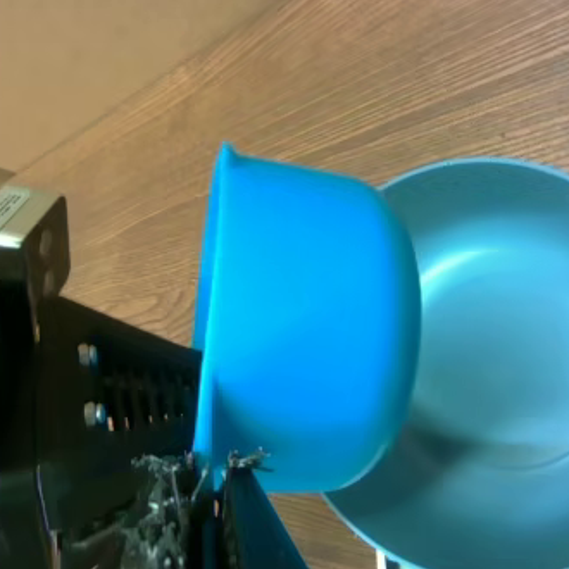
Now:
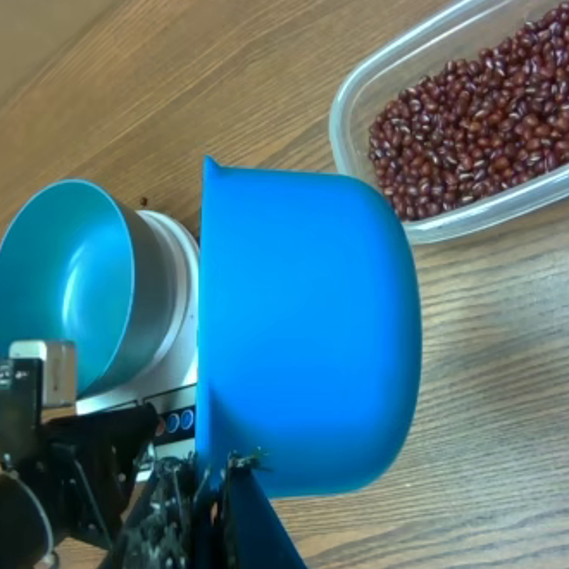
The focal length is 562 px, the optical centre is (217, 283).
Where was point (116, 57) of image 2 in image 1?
out of view
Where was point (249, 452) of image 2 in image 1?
on the gripper
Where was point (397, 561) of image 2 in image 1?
out of view
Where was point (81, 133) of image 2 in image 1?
[414, 63]
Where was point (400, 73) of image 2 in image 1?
out of view
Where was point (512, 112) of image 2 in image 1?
out of view
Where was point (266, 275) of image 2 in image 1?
moved
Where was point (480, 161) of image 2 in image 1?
out of view
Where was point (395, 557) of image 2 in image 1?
out of view
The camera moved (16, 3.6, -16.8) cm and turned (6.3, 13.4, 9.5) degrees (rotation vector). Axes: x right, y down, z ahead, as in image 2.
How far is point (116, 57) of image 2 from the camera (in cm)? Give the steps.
Match in image 1: out of view, so can't triangulate
Depth by eye ≈ 56.8 cm
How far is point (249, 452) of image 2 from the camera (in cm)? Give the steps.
Match in image 1: it moves with the camera, so can't triangulate
Depth by eye ≈ 9.7 cm
